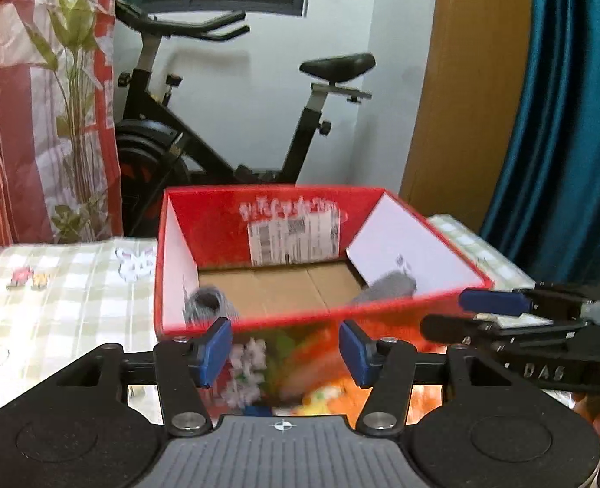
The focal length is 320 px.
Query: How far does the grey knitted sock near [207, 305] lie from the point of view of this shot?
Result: That's 28.1 cm.
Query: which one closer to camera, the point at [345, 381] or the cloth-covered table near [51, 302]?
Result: The point at [345, 381] is closer.
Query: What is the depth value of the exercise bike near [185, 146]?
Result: Maybe 101.7 cm.
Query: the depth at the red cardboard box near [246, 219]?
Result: The red cardboard box near [246, 219] sits about 41.7 cm away.
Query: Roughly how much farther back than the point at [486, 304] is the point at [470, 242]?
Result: The gap is 41.8 cm.
